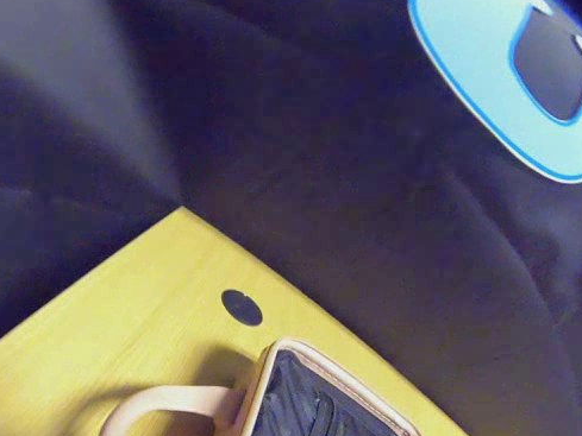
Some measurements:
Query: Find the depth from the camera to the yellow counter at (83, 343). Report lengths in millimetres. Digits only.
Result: 226
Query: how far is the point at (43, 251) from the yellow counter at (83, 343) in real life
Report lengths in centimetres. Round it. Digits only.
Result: 25
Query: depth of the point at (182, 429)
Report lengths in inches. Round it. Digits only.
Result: 9
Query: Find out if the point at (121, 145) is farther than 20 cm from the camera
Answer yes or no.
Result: Yes
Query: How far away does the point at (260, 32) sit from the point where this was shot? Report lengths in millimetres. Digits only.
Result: 322
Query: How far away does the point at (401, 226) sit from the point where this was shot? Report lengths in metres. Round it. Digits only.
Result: 0.40
